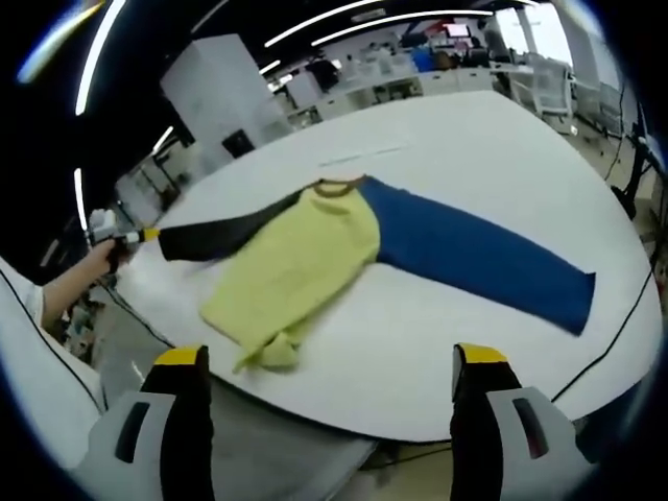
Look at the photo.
farther target (the surface at (392, 65), the surface at (472, 276)): The surface at (392, 65)
the surface at (296, 252) distance from viewpoint: 378 millimetres
the surface at (355, 87) camera depth: 1917 millimetres
d(the surface at (452, 86), the surface at (392, 65)): 649 millimetres
3D dist the surface at (302, 282) to the surface at (296, 252): 78 millimetres
